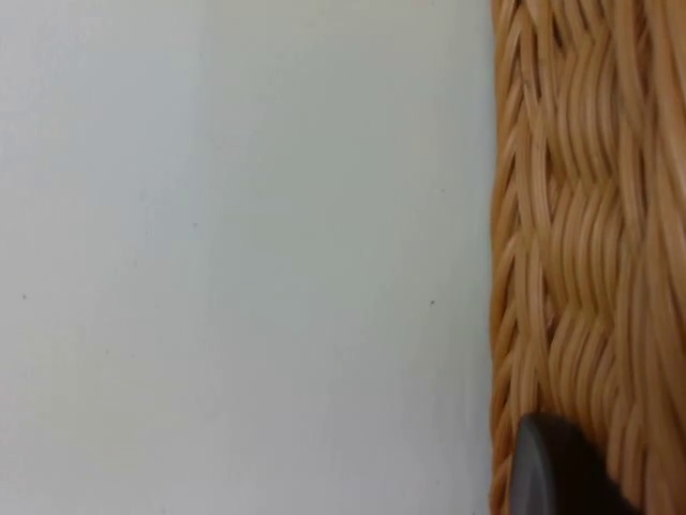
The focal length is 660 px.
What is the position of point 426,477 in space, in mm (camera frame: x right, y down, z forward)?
(19, 51, 163)

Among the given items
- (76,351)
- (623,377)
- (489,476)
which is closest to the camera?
(623,377)

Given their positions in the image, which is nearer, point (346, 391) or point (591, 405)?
point (591, 405)

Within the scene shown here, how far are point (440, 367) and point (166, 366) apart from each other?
6.6cm

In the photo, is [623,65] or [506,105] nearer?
[623,65]

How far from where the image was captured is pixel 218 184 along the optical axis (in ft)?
0.472

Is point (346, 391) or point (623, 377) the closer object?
point (623, 377)

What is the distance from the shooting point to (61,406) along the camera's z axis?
13.3 centimetres

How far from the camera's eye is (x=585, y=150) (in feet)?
0.399

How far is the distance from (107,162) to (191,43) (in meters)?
0.032

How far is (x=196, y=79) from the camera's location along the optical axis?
14.3cm

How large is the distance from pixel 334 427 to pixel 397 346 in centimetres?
2.4

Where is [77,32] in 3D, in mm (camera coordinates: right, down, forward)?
(-54, -47, 133)

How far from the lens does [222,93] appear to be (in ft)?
0.476

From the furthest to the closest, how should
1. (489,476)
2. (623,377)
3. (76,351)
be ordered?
(489,476), (76,351), (623,377)

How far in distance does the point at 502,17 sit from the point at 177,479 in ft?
0.400

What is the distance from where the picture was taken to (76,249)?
0.133 m

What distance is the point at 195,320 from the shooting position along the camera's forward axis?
0.467 ft

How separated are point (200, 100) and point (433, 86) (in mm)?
55

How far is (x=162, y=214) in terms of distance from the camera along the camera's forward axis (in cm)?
13.9

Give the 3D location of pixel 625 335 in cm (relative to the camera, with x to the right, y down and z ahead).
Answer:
(4.4, 1.0, 10.5)

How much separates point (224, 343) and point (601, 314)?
0.078 metres

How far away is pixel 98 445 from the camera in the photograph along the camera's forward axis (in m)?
0.136
